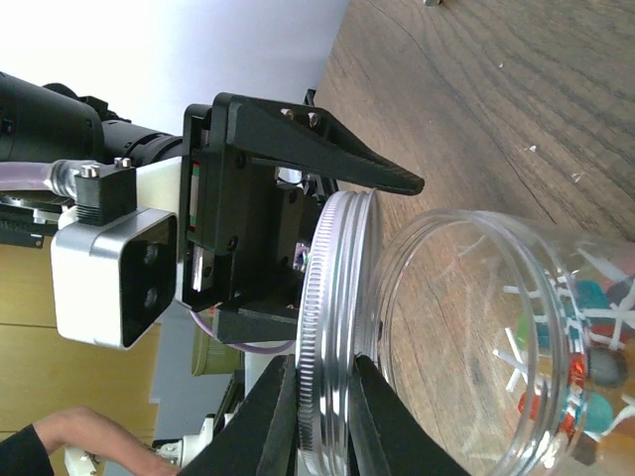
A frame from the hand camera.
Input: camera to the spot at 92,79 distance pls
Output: 62.8 centimeters, roughly.
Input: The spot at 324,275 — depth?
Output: Approximately 8.9 centimeters.
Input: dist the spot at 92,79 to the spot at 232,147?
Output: I get 61.8 centimeters.
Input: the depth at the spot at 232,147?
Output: About 15.6 centimeters.
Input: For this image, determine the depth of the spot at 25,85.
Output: Depth: 16.9 centimeters.
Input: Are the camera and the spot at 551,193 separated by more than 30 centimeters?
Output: nope
